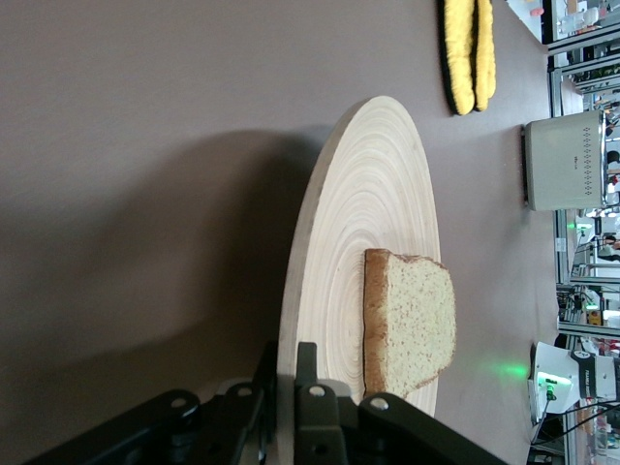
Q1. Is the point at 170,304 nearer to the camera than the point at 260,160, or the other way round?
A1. The point at 170,304, by the look of it.

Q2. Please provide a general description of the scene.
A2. The photo, which appears turned on its side, shows a greyish-brown tabletop with a round pale wooden board carrying a slice of bread, and black gripper fingers at the edge of the view. A pale toaster-like appliance and a yellow and black item are also on the table. A cluttered workspace with metal framing and a white device with a green light is visible in the background.

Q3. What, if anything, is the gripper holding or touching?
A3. The gripper is holding the edge of the round wooden board.

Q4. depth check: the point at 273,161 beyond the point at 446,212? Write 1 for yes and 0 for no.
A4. 0

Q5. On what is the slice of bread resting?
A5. The slice of bread is resting on the round wooden board.

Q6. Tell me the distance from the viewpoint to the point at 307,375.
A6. Depth: 0.133 meters.

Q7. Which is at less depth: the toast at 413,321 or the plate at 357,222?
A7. The plate is in front.

